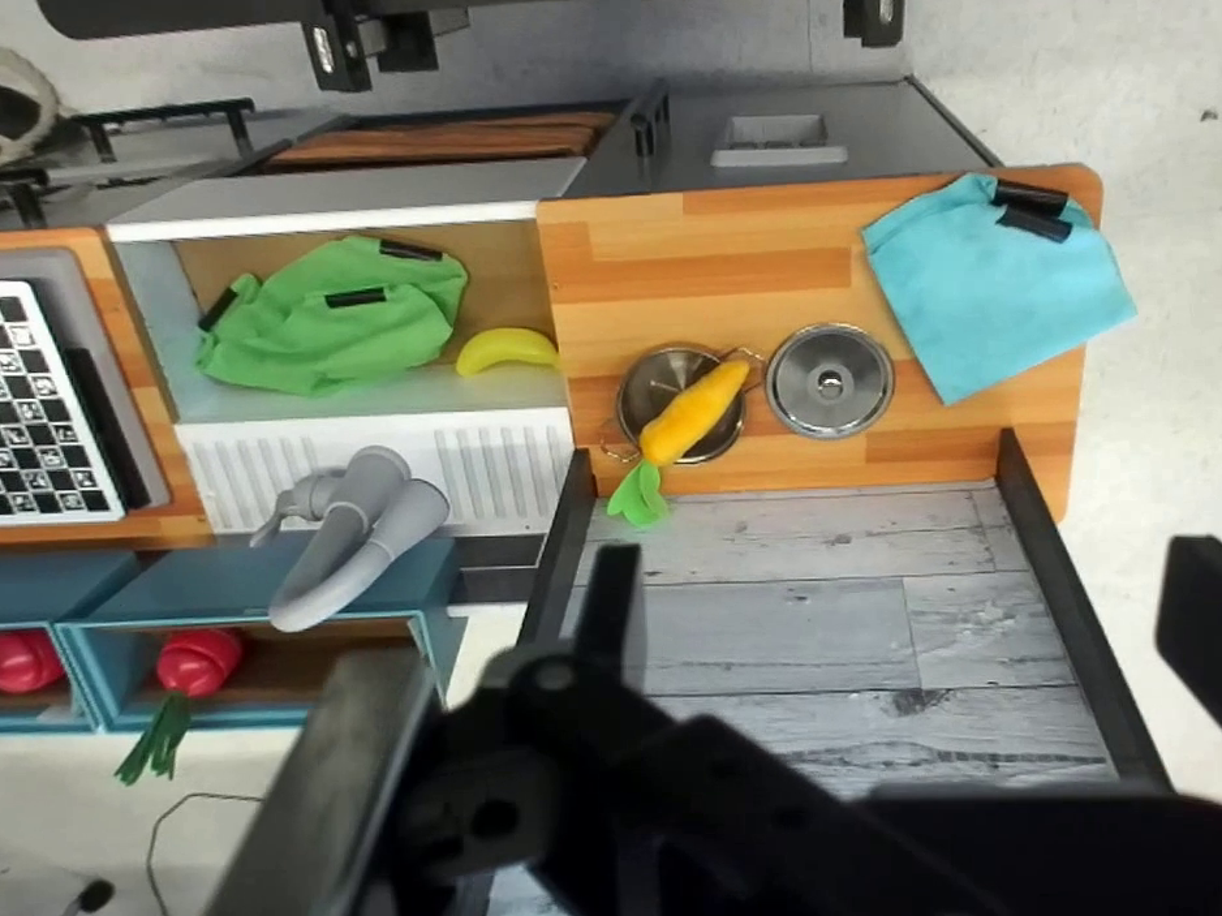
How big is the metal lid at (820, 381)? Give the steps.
Actual size ≈ 9.6 cm
Edge pixels: (765, 381), (893, 381)
Size in pixels = 893 − 765 = 128 px
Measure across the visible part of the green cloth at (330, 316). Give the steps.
Actual size ≈ 11.3 cm
Edge pixels: (309, 252), (354, 384)
Size in pixels = √((354 − 309)² + (384 − 252)²) = 139 px
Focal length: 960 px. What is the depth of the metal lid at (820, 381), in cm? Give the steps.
Distance from the camera = focal length × actual size ÷ size in pixels = 960 × 9.6 ÷ 128 = 72.0 cm
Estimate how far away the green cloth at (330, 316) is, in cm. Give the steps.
Distance from the camera = focal length × actual size ÷ size in pixels = 960 × 11.3 ÷ 139 = 78.0 cm
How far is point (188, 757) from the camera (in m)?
1.697
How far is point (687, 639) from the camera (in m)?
0.614
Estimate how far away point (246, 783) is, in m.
1.724
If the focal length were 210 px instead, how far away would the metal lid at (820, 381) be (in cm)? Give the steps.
Distance from the camera = focal length × actual size ÷ size in pixels = 210 × 9.6 ÷ 128 = 15.8 cm
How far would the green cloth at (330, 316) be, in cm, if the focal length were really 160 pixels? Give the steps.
Distance from the camera = focal length × actual size ÷ size in pixels = 160 × 11.3 ÷ 139 = 13.0 cm
